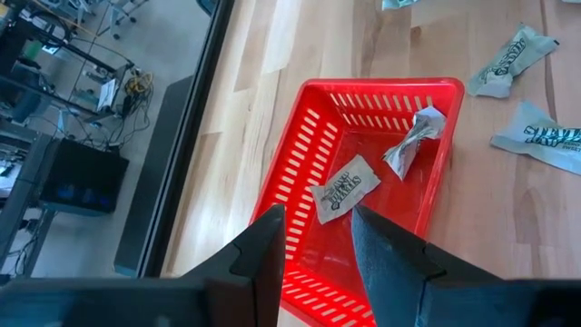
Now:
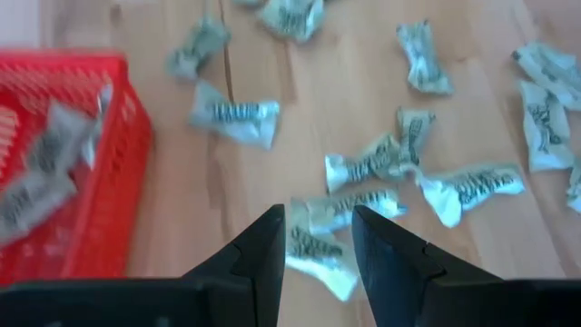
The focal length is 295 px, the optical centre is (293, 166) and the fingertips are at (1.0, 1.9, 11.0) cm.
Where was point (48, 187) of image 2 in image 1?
[361, 178]
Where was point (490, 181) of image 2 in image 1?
out of view
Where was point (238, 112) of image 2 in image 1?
[570, 135]
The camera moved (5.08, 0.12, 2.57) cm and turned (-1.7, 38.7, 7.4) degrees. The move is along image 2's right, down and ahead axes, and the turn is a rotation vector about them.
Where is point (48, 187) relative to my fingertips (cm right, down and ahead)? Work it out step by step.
In image 1: (361, 178)
Lens distortion: small
Without the rotation = (361, 178) rotated by (1.7, -38.7, -7.4) degrees = (152, 174)
Shift in x = 152 - 48 = 104 px
Pixels from centre = 152 - 293 = -141 px
Depth = (focal length * move right - pixels from centre * move ahead) / shift = (295 * 5.08 - (-141) * 2.57) / 104 = (1498.6 - (-362.37)) / 104 = 1860.97 / 104 = 17.9 cm
Right of the camera ~ -15.1 cm
Down from the camera ~ 1.3 cm
From the fingertips = (right, down, depth) - fingertips = (-15.1, 1.3, 17.9) - (1.0, 1.9, 11.0) = (-16.1, -0.6, 6.9) cm
Would the fingertips close on that exact spot? no
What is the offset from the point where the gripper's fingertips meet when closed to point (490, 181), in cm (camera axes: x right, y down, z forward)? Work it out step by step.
In image 1: out of view, so can't triangulate
Depth by eye ~ 16.6 cm
Right of the camera = (x - centre x) * depth / focal length = (490 - 293) * 16.6 / 295 = 11.1 cm
Down from the camera = (y - centre y) * depth / focal length = (181 - 166) * 16.6 / 295 = 0.8 cm
From the fingertips = (right, down, depth) - fingertips = (11.1, 0.8, 16.6) - (1.0, 1.9, 11.0) = (10.1, -1.1, 5.6) cm
Would the fingertips close on that exact spot? no
